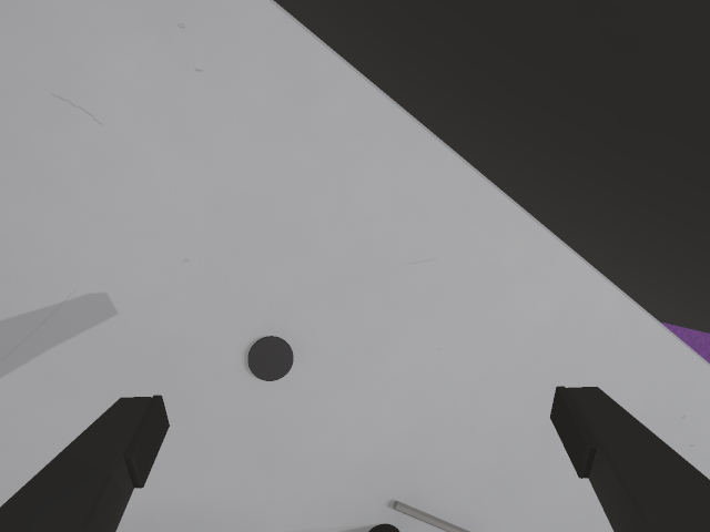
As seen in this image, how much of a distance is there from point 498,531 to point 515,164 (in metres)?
0.762

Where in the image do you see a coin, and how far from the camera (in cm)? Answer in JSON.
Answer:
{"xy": [270, 358], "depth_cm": 21.6}

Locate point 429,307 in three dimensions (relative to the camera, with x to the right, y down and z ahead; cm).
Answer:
(3.4, 1.9, 23.4)

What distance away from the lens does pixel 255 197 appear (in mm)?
211

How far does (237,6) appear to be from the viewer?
0.668 feet

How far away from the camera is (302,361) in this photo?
0.222 metres

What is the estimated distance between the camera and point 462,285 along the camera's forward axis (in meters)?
0.236

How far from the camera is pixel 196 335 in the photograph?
0.211 meters

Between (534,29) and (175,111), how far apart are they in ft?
1.663

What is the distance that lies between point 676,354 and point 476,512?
0.134 m

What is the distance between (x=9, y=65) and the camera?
0.187 m

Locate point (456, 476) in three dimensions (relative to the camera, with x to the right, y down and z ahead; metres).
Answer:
(0.049, 0.101, 0.244)

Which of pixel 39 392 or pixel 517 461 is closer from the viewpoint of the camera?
pixel 39 392

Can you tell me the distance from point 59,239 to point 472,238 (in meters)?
0.172

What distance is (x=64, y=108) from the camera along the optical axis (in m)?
0.192

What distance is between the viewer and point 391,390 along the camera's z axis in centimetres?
23.2

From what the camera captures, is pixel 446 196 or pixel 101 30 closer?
pixel 101 30
